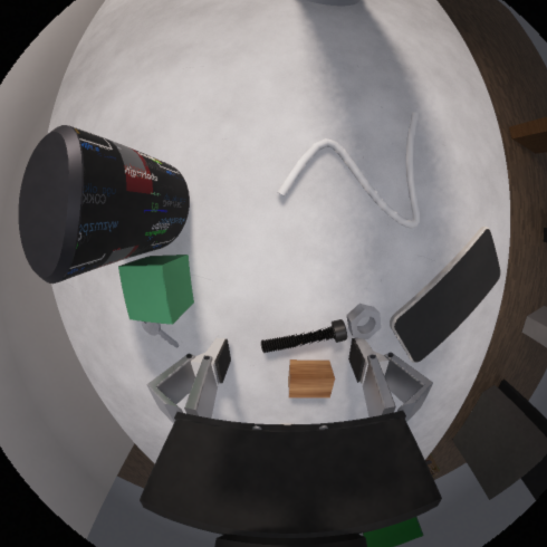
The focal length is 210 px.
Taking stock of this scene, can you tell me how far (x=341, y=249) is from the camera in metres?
0.156

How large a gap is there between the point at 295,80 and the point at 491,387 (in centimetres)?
257.2

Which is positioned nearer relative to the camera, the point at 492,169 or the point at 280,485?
the point at 280,485

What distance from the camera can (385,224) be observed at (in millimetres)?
149

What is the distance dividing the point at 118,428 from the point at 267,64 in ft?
2.600

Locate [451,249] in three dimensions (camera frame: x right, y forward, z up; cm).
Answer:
(16.8, 15.0, 2.1)

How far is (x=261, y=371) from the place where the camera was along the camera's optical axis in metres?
0.189

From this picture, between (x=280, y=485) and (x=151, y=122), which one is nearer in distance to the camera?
(x=280, y=485)

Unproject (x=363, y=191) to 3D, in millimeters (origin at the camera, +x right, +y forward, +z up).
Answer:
(68, 144, 63)

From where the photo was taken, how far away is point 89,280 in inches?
7.01

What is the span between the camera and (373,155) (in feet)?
0.445

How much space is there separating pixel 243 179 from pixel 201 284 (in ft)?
0.296

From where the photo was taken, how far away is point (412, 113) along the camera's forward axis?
4.63 inches

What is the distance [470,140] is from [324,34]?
0.603 ft

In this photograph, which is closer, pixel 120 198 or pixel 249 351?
pixel 120 198

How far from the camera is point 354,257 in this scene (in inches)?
6.20

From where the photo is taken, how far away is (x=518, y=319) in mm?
851
